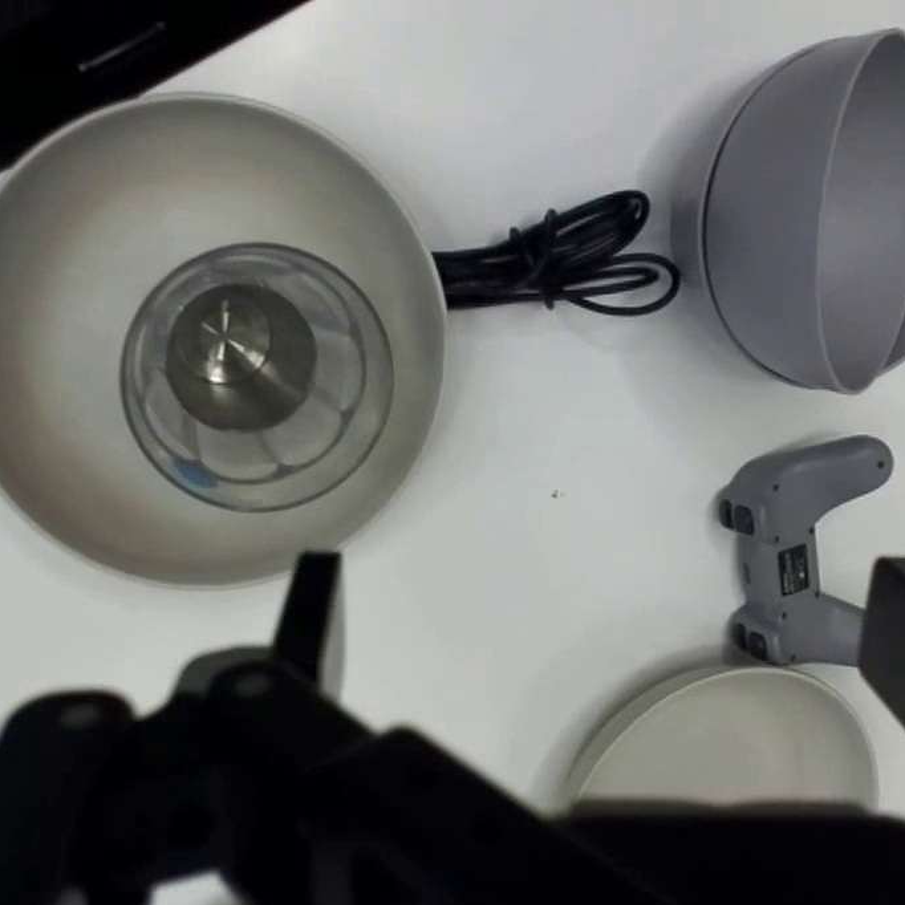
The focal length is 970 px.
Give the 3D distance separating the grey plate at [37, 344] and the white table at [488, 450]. Best guess: 238 millimetres.
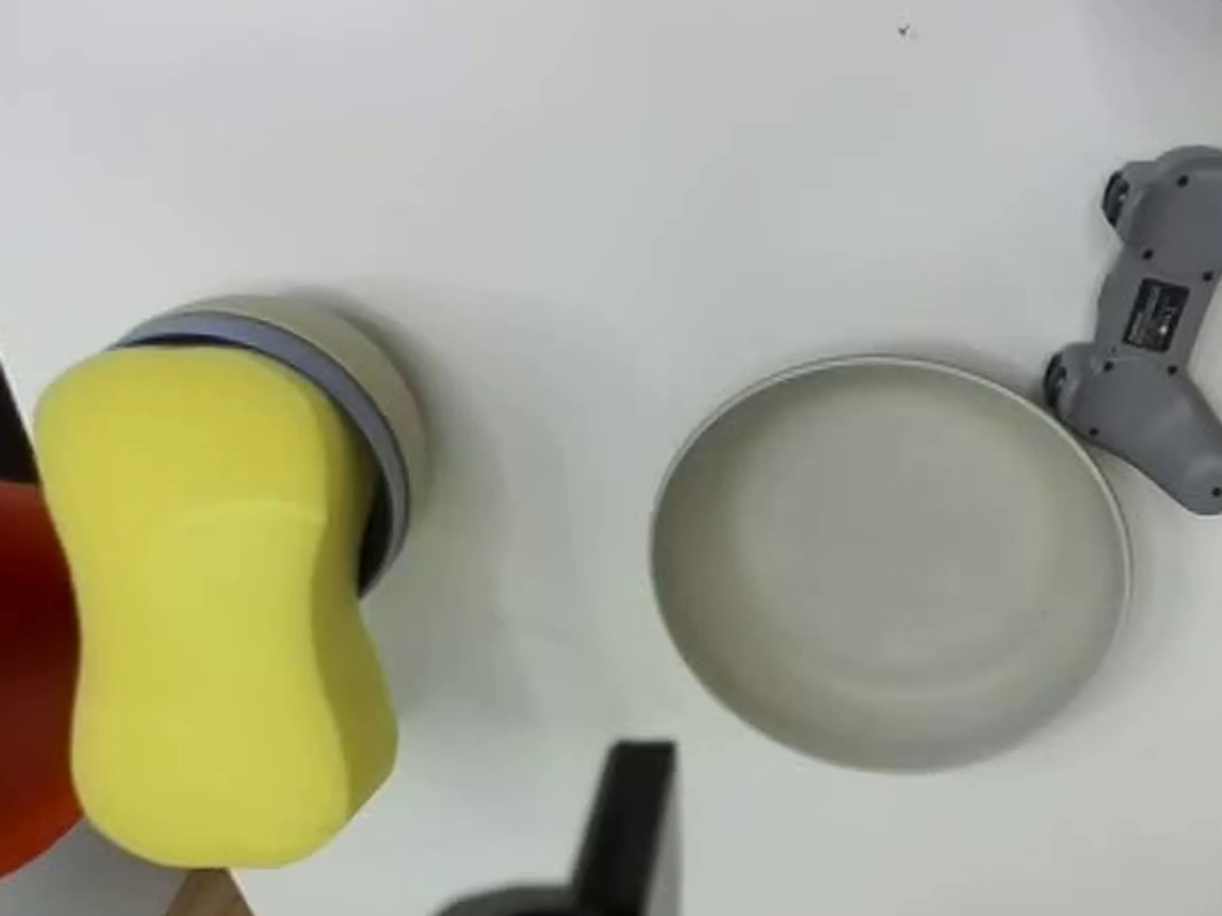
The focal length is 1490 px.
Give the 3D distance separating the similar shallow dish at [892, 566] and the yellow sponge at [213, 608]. Best guess: 314 millimetres.
